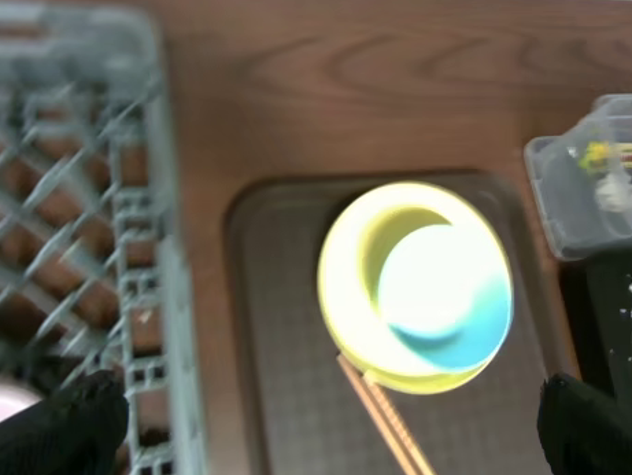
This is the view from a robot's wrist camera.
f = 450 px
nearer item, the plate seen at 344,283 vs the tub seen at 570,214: the plate
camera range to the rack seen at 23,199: 34.3cm
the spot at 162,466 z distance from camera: 31.8cm
